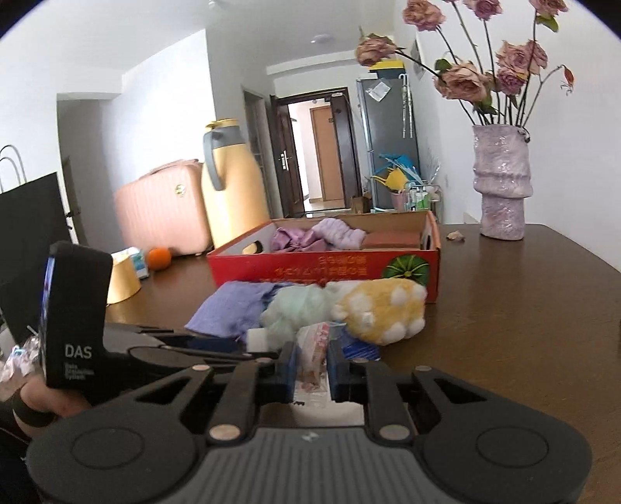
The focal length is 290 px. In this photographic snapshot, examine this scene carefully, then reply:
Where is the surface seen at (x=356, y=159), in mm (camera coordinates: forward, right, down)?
(4320, 709, -1941)

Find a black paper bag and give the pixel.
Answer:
(26, 240)

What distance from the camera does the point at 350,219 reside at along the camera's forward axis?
54.2cm

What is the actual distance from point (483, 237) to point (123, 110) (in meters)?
3.900

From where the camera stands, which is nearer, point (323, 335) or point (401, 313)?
point (323, 335)

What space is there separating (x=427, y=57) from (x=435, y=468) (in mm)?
2207

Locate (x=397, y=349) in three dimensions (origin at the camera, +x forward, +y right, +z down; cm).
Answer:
(26.5, 8.2, 6.7)

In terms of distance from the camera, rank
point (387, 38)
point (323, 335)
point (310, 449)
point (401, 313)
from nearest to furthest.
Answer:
point (310, 449) → point (323, 335) → point (401, 313) → point (387, 38)

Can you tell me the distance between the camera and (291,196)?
4.298 m

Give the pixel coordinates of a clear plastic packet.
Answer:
(314, 348)

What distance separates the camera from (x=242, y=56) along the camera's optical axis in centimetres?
285.7

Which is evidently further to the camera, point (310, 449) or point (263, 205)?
point (263, 205)

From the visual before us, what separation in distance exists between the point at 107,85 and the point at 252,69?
6.499 ft

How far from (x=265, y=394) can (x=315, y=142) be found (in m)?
5.176

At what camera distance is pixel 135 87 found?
238.0 centimetres

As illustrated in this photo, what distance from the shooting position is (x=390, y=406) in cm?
6.6

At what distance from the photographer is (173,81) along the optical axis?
2.309 metres

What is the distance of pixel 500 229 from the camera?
0.493 meters

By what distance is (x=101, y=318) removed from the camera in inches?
5.10
